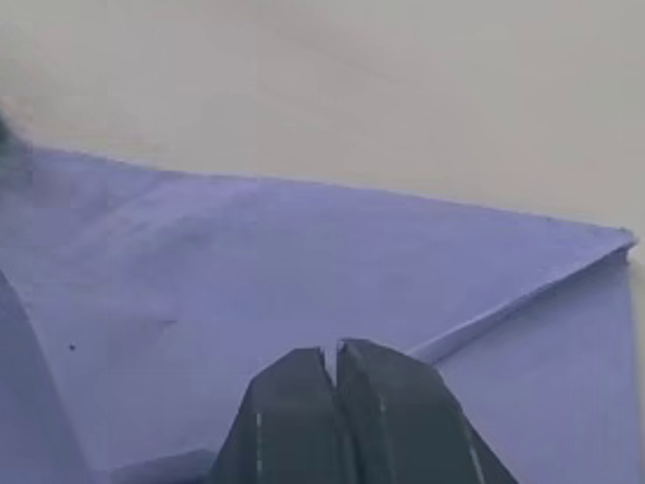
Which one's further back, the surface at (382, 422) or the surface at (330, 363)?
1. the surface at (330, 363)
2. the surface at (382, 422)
1
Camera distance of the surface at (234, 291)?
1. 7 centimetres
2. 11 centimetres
2
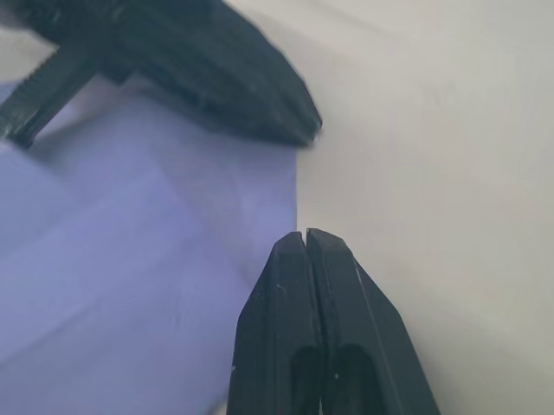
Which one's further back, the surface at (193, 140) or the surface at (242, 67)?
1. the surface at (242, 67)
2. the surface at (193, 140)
2
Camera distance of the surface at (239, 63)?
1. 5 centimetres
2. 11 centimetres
2
